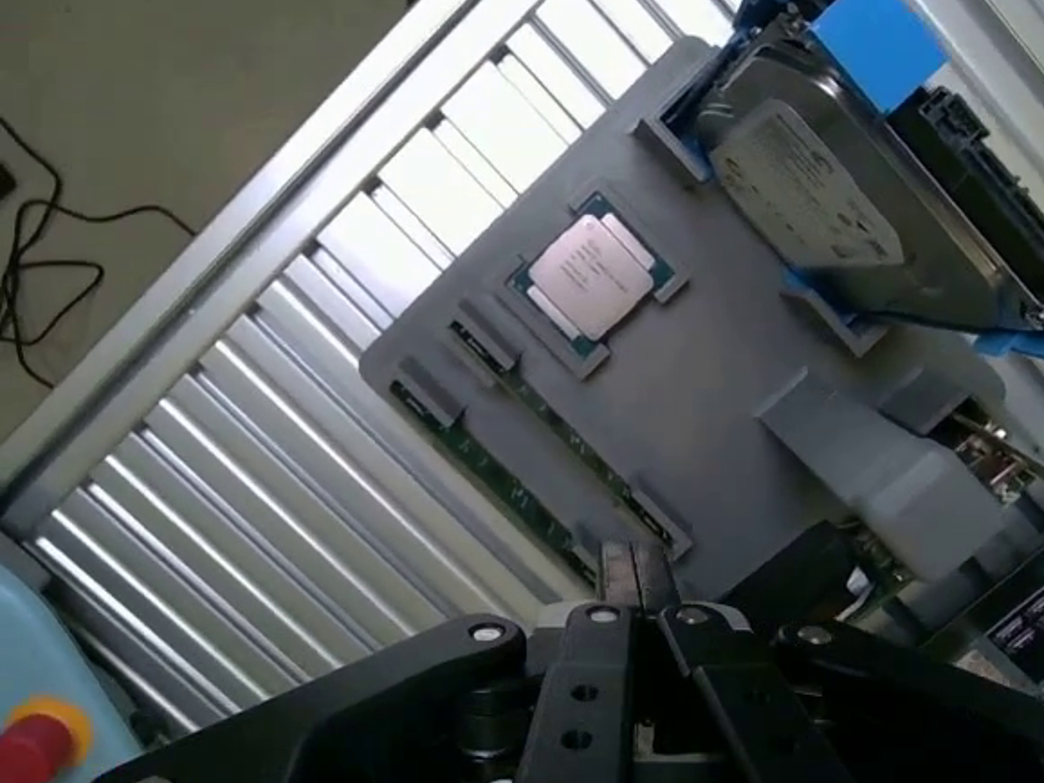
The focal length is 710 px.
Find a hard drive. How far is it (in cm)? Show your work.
Position in the image: (826, 177)
Edge pixels: (749, 47), (1010, 329)
Span in the image = sqrt((1010 - 749)^2 + (329 - 47)^2) = 384 px
Actual span ≈ 10.0 cm
Depth = focal length * actual span / span in the image = 710 * 10.0 / 384 = 18.5 cm
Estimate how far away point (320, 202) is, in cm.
31.3
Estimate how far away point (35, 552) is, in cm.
34.0
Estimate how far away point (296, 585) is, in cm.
34.3
